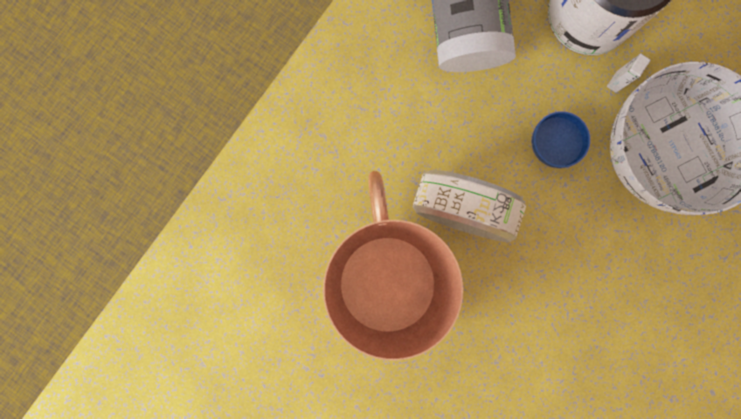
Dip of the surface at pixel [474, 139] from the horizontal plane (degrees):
0
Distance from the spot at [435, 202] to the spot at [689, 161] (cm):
23.7
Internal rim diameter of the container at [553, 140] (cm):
4.4
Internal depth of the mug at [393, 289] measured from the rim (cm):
11.5
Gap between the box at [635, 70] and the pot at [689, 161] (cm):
0.5
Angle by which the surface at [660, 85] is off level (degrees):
74
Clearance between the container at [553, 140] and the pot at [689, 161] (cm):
1.6
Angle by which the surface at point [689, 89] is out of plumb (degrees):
17
